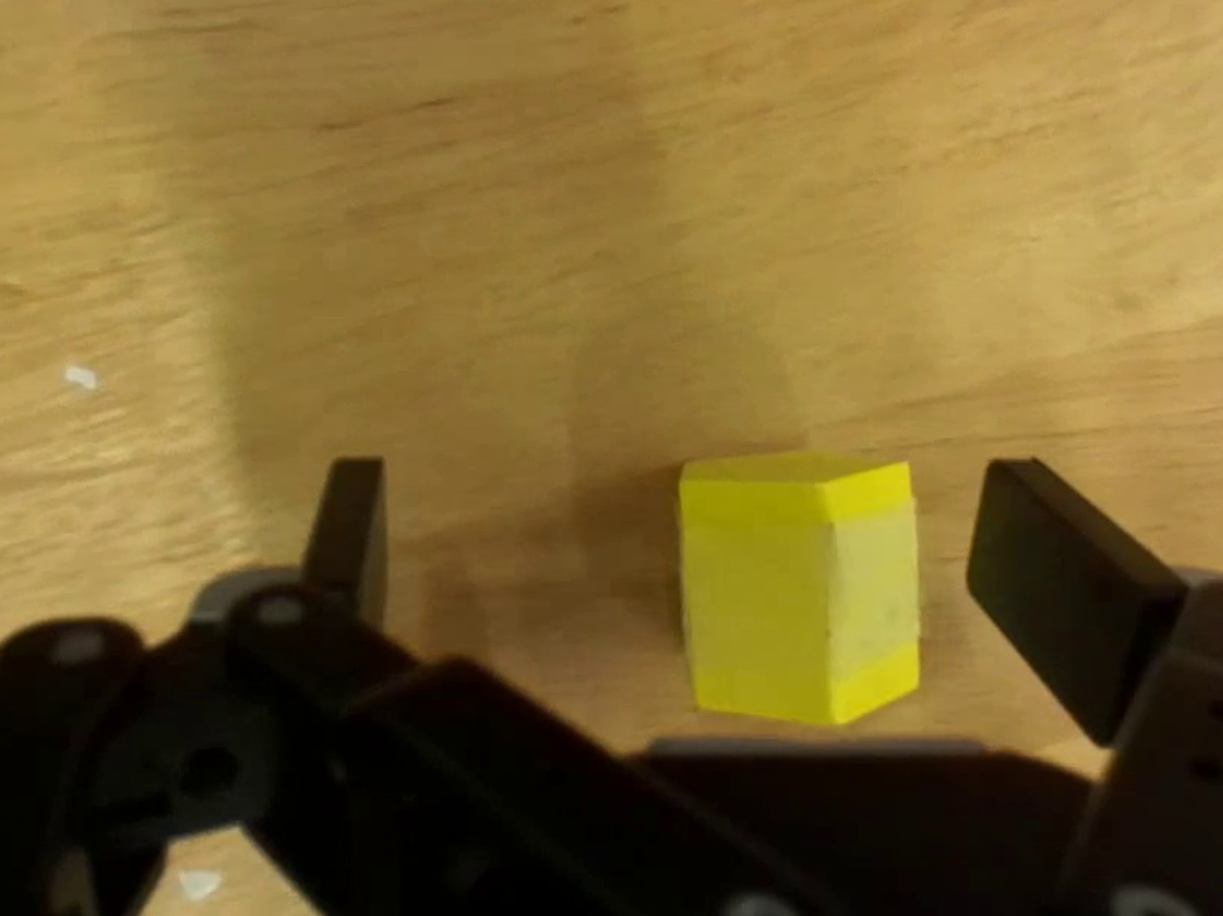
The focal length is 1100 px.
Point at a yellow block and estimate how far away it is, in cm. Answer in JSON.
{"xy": [799, 590], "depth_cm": 18.0}
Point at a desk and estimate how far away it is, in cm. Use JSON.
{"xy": [429, 88], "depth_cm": 20.0}
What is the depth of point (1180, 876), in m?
0.071
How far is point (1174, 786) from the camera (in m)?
0.081
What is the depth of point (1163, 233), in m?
0.216
